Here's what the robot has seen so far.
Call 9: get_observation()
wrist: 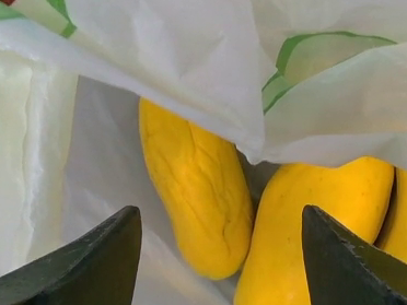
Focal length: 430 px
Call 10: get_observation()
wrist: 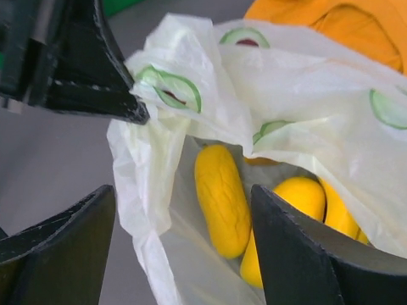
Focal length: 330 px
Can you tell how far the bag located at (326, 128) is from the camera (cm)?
21.8 cm

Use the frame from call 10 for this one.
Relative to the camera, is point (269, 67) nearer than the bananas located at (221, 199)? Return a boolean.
True

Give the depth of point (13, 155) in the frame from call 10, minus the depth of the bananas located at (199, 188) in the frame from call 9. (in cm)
25.6 cm

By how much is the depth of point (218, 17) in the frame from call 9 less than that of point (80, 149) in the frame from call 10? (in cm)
36.5 cm

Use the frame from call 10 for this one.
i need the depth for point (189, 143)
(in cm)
40.5 cm

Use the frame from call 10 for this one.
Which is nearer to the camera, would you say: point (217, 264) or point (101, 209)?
Point (101, 209)

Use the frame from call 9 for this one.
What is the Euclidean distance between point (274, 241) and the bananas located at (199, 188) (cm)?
4.6 cm

